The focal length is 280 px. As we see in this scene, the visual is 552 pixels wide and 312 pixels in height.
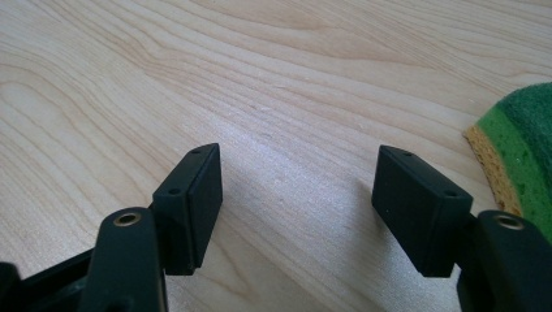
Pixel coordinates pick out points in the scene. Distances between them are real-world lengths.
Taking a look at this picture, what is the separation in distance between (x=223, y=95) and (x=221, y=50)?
3.1 centimetres

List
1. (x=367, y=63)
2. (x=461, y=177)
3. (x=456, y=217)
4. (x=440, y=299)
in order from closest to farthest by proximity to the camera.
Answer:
(x=456, y=217) → (x=440, y=299) → (x=461, y=177) → (x=367, y=63)

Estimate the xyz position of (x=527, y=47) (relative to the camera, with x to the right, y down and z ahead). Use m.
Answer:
(0.135, -0.058, 0.150)

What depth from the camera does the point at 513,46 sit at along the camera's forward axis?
150mm

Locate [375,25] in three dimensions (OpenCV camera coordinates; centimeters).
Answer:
(5.6, -7.3, 15.7)

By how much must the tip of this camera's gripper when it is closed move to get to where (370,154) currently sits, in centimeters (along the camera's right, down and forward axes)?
(3.0, -0.7, 0.5)

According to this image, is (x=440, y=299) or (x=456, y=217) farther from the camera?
(x=440, y=299)

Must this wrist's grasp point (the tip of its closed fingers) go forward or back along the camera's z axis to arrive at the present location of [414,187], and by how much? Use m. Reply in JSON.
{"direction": "back", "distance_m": 0.039}

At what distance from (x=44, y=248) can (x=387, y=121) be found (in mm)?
142

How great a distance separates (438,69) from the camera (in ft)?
0.463

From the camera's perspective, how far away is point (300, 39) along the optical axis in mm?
151

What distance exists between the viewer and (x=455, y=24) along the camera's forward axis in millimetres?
159

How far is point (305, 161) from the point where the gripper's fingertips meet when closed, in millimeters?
6

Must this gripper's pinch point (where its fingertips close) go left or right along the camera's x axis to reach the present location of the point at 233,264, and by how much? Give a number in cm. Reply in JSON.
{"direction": "left", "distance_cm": 2.3}

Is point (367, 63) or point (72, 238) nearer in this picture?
point (72, 238)

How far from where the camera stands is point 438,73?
0.459 feet

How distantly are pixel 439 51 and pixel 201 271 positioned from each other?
15.5 cm

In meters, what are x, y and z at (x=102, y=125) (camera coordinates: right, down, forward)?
(-0.076, -0.013, 0.124)

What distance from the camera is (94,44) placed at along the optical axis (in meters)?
0.148

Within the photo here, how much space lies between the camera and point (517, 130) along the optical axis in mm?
98

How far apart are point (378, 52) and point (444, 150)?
0.201 ft

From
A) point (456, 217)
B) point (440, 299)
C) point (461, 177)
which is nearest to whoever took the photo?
point (456, 217)

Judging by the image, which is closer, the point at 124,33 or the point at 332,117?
the point at 332,117

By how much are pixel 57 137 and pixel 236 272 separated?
97mm

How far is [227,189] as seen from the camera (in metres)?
0.110

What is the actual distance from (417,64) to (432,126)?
0.038m

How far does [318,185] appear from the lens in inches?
4.35
